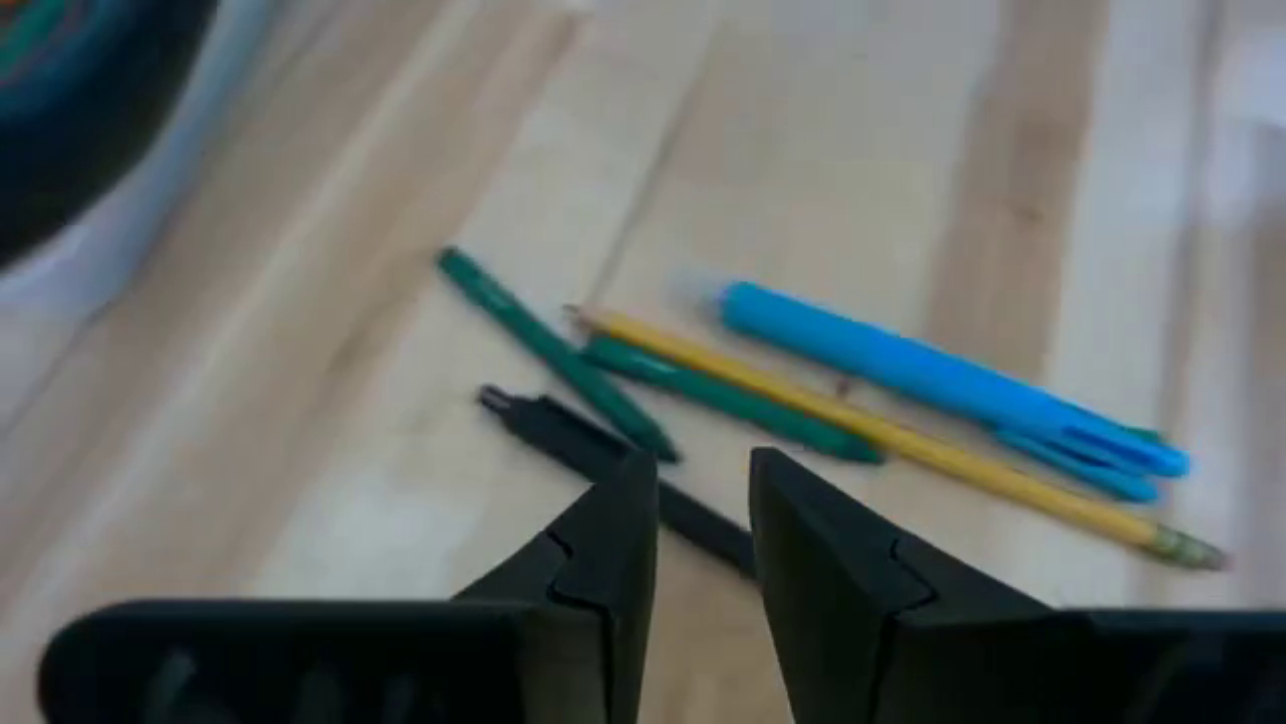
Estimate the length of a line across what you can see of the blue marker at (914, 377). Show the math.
Physical span ≈ 13.4 cm
Endpoints: (718, 300), (1163, 476)
Span in the image = √((1163 - 718)² + (476 - 300)²) = 479 px
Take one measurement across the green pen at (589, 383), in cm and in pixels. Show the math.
Physical span ≈ 8.9 cm
Endpoints: (441, 253), (677, 460)
Span in the image = √((677 - 441)² + (460 - 253)²) = 314 px
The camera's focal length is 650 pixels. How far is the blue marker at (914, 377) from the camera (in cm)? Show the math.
Depth = focal length × physical span / span in the image = 650 × 13.4 / 479 = 18.2 cm
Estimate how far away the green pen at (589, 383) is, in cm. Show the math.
Depth = focal length × physical span / span in the image = 650 × 8.9 / 314 = 18.4 cm
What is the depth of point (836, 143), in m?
0.220
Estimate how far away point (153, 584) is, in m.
0.155
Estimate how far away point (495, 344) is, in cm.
18.4
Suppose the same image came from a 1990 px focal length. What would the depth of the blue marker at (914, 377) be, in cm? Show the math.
Depth = focal length × physical span / span in the image = 1990 × 13.4 / 479 = 55.7 cm
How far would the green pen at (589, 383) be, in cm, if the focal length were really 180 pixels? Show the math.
Depth = focal length × physical span / span in the image = 180 × 8.9 / 314 = 5.1 cm
